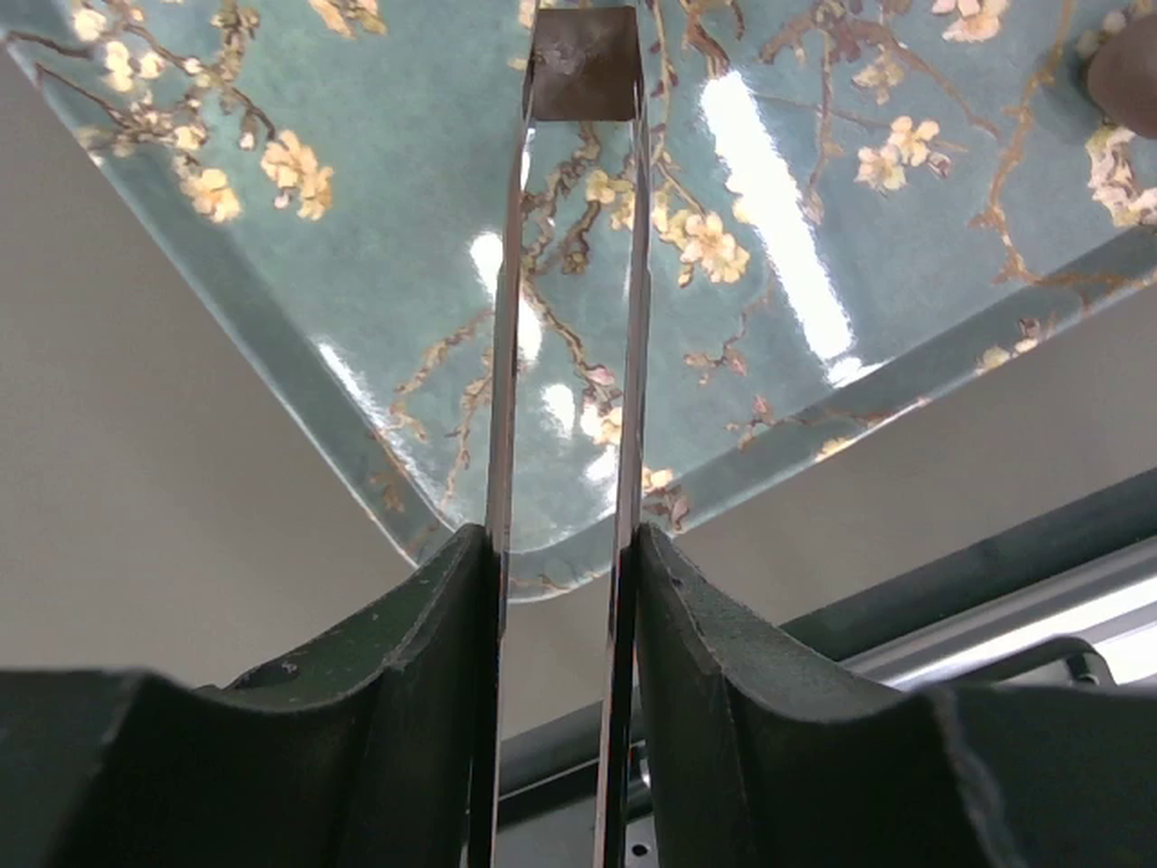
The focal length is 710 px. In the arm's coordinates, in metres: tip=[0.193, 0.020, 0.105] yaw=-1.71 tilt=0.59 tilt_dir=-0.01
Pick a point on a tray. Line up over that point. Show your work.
Tray: pixel (897, 198)
Spot straight below the gripper: (587, 422)
Error right in the image ≈ 0.091 m
Error up in the image ≈ 0.072 m
Image right, in the arm's axes = (cos(yaw), sin(yaw)) = (cos(-1.71), sin(-1.71)) = (-0.139, -0.990)
Image up, in the arm's axes = (-sin(yaw), cos(yaw)) = (0.990, -0.139)
Move = error right × image right + error up × image up = 0.091 × (-0.139, -0.990) + 0.072 × (0.990, -0.139) = (0.059, -0.100) m
New position = tip + move = (0.193, 0.020) + (0.059, -0.100) = (0.252, -0.080) m
Distance to move = √(0.059² + (-0.100)²) = 0.116 m
Lined up before the move (within 0.02 m)? 0.116 ≥ 0.02, so no
